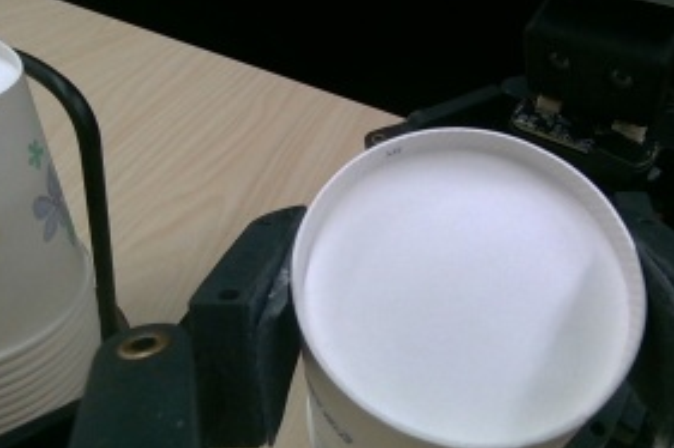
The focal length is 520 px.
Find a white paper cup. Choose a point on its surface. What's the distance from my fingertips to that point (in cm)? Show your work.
Where the fingertips would meet: at (448, 240), depth ~ 11.2 cm
White paper cup: at (468, 281), depth ~ 8.1 cm
Forward = object depth - fingertip depth = 8.1 - 11.2 = -3.1 cm
Right of the fingertips ~ 0.0 cm
Down from the fingertips ~ 0.5 cm
Straight-line distance = sqrt(forward**2 + right**2 + down**2) = sqrt((-3.1)**2 + 0.0**2 + 0.5**2) = 3.1 cm
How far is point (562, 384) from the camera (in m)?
0.074
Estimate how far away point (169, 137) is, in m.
0.371
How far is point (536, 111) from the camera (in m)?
0.168
